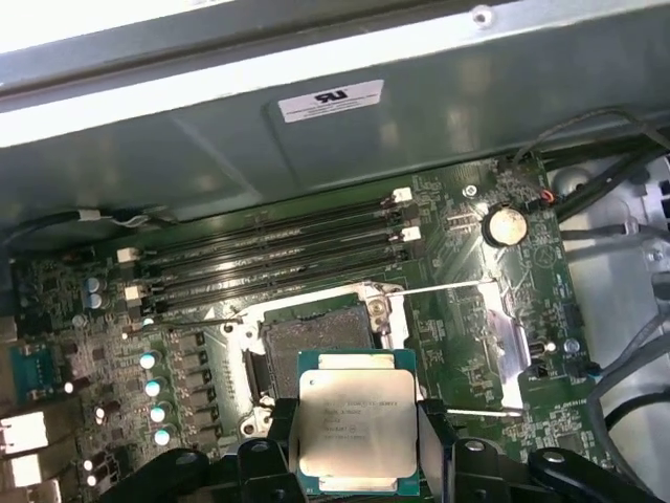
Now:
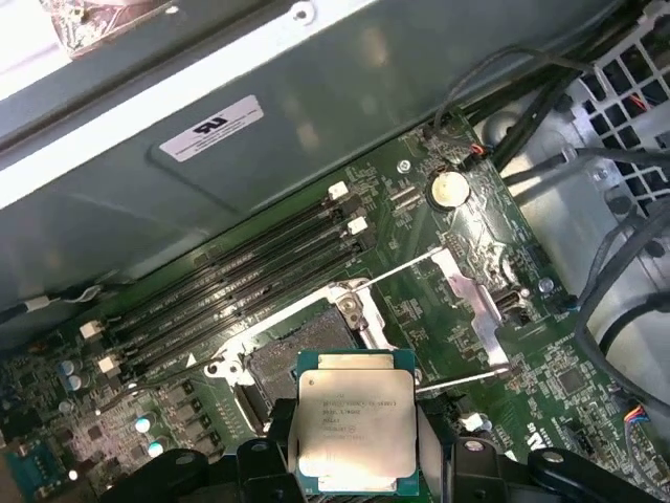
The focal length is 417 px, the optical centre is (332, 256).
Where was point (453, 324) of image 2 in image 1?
[471, 356]
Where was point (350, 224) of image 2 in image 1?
[404, 231]
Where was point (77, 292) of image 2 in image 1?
[127, 217]
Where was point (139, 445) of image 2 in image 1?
[137, 379]
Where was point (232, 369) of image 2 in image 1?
[248, 334]
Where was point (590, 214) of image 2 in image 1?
[633, 291]
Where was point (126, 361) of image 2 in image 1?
[150, 295]
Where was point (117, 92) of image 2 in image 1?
[283, 39]
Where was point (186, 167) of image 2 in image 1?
[286, 129]
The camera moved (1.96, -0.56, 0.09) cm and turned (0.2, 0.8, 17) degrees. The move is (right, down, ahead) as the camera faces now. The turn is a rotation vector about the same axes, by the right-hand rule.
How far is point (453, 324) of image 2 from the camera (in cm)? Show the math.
In image 1: (471, 356)
Lens distortion: small
Corrected for the turn = (471, 356) rotated by (-0.2, -0.8, -17) degrees = (488, 313)
Disparity in x = 488 - 453 = 35 px
Pixels from centre = 488 - 332 = 156 px
Depth = (focal length · move right - pixels from centre · move ahead) / disparity = (417 · 1.96 - 156 · 0.09) / 35 = (817.32 - 14.04) / 35 = 803.28 / 35 = 23.0 cm
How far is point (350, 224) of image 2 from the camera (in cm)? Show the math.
In image 1: (404, 231)
Lens distortion: small
Corrected for the turn = (404, 231) rotated by (-0.2, -0.8, -17) degrees = (388, 213)
Disparity in x = 388 - 350 = 38 px
Pixels from centre = 388 - 332 = 56 px
Depth = (focal length · move right - pixels from centre · move ahead) / disparity = (417 · 1.96 - 56 · 0.09) / 38 = (817.32 - 5.04) / 38 = 812.28 / 38 = 21.4 cm
